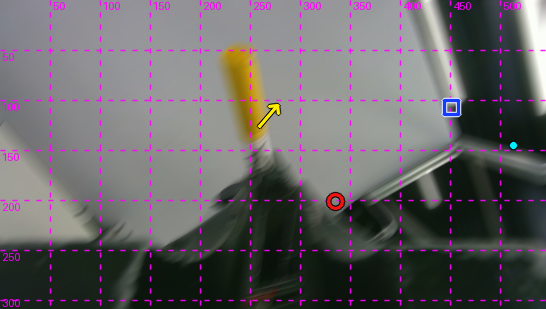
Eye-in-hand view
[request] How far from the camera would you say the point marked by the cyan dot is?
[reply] approx. 201.0 cm
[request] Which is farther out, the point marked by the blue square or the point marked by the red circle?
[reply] the point marked by the blue square
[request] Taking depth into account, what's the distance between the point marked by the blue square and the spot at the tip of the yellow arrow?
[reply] approx. 232.3 cm
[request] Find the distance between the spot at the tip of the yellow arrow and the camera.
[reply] approx. 69.8 cm
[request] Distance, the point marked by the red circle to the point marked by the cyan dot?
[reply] approx. 198.8 cm
